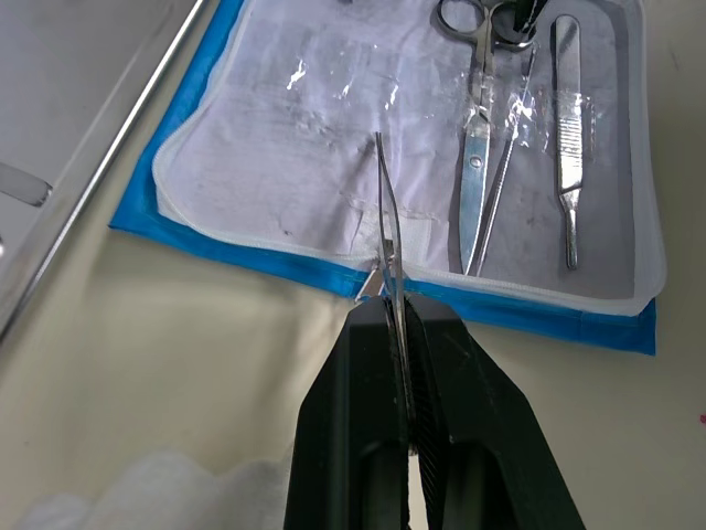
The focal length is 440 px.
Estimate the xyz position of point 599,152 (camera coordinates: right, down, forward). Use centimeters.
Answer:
(8.6, -3.9, 15.1)

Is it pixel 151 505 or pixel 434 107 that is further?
pixel 434 107

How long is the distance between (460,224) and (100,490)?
0.425 ft

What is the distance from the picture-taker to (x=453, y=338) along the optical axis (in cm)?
7.4

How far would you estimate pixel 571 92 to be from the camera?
16.0 cm

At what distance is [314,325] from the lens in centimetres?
13.2

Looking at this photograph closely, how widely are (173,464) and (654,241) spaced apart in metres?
0.162

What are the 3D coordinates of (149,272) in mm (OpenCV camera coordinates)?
(-64, 2, 138)

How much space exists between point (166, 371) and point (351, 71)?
12.2 cm

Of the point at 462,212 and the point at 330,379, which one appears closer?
the point at 330,379

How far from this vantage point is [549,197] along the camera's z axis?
14.5 cm

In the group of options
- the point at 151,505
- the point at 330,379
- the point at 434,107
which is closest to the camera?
the point at 330,379

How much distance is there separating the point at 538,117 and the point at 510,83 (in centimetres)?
1.7

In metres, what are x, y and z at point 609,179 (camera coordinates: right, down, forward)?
(0.087, -0.029, 0.148)

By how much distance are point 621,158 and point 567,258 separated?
1.80 inches

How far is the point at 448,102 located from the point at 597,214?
6.4 cm

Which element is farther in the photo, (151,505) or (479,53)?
(479,53)

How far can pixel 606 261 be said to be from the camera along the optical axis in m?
0.137

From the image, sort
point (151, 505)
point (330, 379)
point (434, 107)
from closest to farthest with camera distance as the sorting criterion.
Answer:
point (330, 379), point (151, 505), point (434, 107)

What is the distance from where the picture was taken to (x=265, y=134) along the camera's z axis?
15.4cm

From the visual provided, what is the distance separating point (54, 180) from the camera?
153mm

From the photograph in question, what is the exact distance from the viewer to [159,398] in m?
0.126

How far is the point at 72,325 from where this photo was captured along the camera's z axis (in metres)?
0.133
